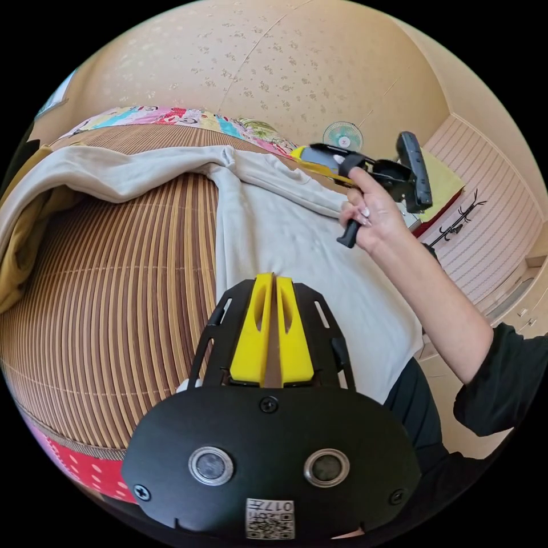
The depth of the spot at <196, 321> is 16.2 cm.
The spot at <234, 176> appears at a camera distance of 32.7 cm.
Between the spot at <165, 236> and the spot at <180, 339>, the distance is 15.0 cm.
Of the spot at <180, 339> and the spot at <249, 188>, the one sitting further away is the spot at <249, 188>.
In the real scene, the spot at <279, 213> and the spot at <225, 171> are separated by 16.7 cm, point to point.
Along the camera's viewing axis, the spot at <225, 171> is 31.7 cm out.
